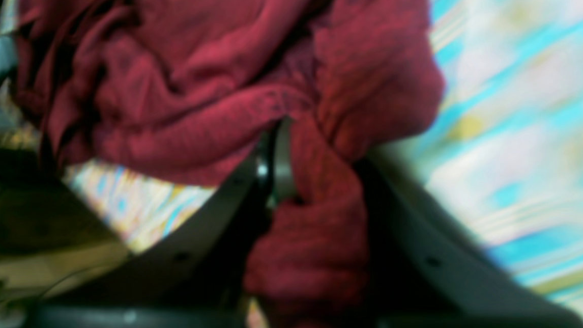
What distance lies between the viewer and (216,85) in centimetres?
13.2

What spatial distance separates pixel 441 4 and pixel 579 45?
0.040m

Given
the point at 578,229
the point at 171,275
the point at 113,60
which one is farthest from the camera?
the point at 113,60

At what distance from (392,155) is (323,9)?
0.206 ft

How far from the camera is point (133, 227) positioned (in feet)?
0.715

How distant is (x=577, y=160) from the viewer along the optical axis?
72mm

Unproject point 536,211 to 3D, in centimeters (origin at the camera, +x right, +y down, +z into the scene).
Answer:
(7.2, 1.4, 7.8)

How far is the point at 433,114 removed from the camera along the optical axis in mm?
88

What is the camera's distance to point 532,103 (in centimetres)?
7.7

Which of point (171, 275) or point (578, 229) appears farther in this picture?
point (578, 229)

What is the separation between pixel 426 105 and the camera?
87mm

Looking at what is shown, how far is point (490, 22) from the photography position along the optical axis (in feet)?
0.268

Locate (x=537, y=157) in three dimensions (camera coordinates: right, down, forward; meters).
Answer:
(0.072, -0.002, 0.077)

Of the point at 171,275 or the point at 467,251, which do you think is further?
the point at 467,251

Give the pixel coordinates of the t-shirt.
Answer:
(183, 75)

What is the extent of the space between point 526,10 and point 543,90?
2.4 cm

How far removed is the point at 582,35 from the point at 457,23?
0.032 m

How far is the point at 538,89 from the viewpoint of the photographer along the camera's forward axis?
0.249 ft
